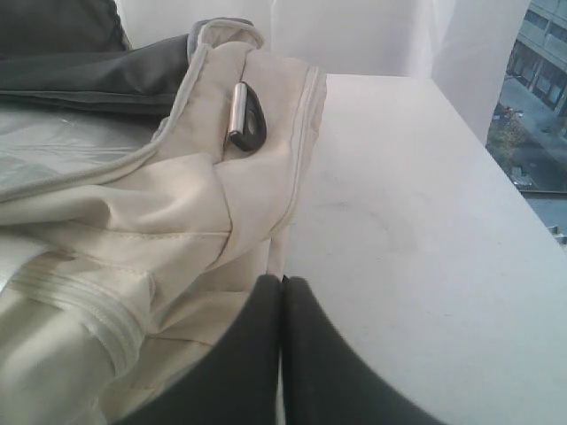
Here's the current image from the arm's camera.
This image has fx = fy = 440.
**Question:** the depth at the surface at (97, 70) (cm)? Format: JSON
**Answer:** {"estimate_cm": 36.2}

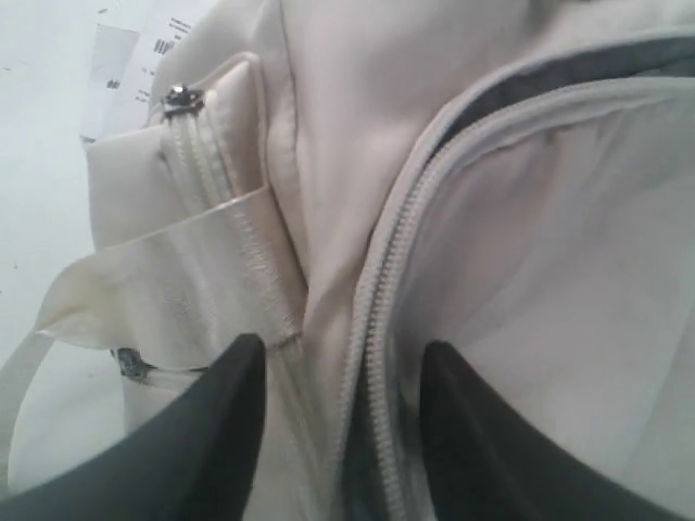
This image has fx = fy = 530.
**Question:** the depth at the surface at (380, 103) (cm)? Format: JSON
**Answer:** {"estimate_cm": 11.5}

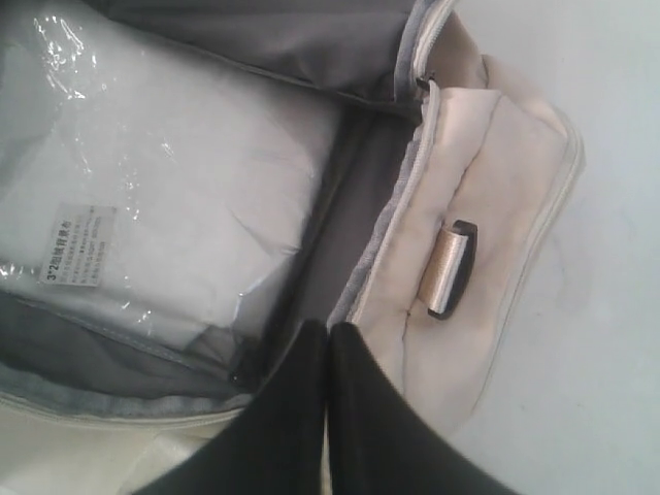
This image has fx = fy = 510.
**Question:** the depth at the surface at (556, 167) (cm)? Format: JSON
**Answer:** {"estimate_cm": 25.7}

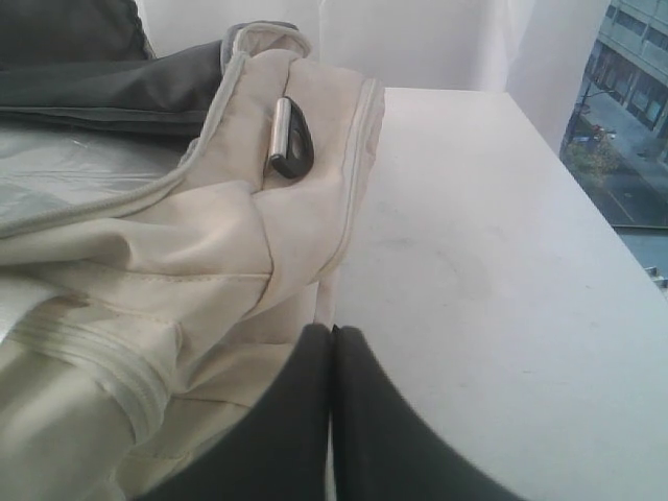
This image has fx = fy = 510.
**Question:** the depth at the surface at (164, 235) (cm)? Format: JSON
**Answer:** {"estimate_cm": 19.6}

